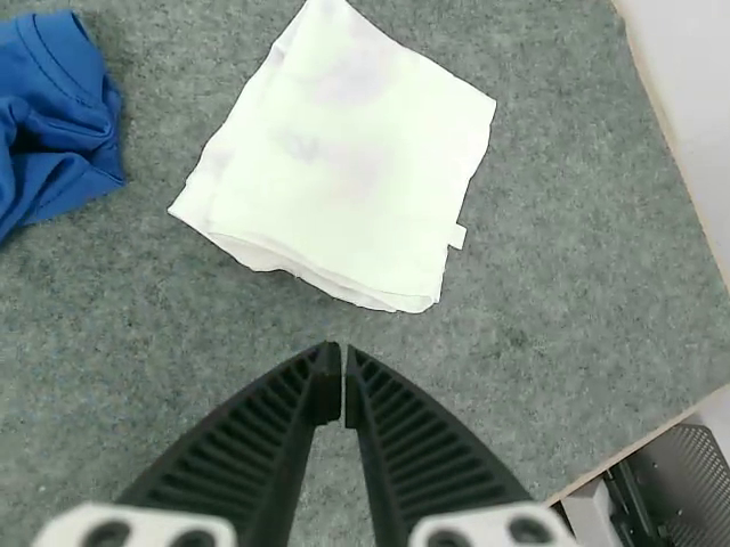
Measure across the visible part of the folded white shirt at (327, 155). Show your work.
Actual span ≈ 15.9 cm
Edges: (239, 96), (462, 245)
Span in the image = √((462 - 239)² + (245 - 96)²) = 268 px
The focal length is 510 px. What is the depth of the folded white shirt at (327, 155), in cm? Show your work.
Depth = focal length × actual span / span in the image = 510 × 15.9 / 268 = 30.3 cm
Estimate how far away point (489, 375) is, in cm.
33.5
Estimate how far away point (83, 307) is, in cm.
26.7
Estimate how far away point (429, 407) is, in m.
0.11
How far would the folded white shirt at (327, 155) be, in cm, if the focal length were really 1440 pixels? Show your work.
Depth = focal length × actual span / span in the image = 1440 × 15.9 / 268 = 85.4 cm
